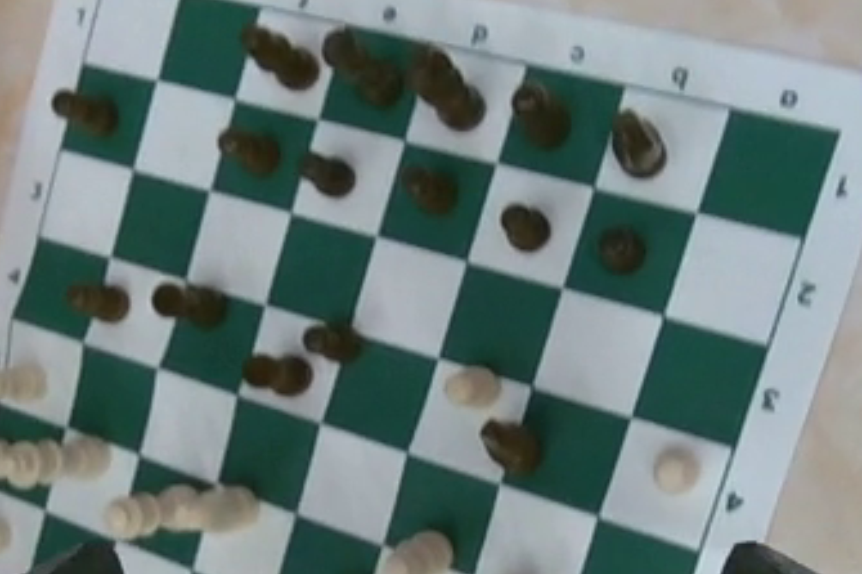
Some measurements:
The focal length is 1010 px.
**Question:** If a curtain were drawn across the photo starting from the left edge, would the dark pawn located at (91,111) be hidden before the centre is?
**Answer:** yes

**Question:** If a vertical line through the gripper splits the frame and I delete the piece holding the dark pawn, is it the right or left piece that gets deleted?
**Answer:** left

